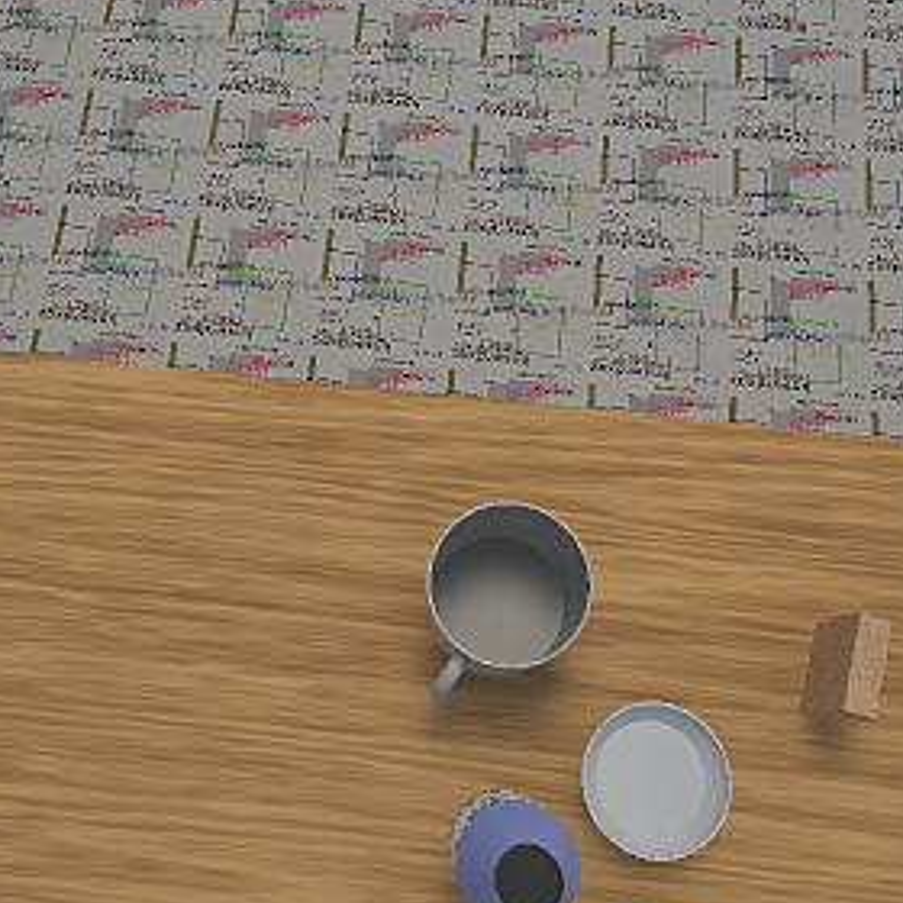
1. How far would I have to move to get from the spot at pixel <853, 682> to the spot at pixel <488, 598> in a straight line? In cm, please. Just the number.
22.1
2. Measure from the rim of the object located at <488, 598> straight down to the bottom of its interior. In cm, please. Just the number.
10.3
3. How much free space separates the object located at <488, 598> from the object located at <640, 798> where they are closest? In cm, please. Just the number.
5.0
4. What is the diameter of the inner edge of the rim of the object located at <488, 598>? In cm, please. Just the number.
8.9
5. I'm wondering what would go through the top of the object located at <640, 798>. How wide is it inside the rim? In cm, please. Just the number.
8.6
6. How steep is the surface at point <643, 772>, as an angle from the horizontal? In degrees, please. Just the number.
0
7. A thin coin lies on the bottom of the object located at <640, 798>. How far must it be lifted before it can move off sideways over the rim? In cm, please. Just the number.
1.9
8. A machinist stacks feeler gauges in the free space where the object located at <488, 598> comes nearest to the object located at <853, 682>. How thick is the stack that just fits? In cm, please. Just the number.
15.5
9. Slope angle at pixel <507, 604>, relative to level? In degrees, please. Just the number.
0
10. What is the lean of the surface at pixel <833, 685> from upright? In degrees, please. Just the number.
1
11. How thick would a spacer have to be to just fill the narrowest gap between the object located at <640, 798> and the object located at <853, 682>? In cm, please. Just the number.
6.0
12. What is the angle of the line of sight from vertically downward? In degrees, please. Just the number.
14
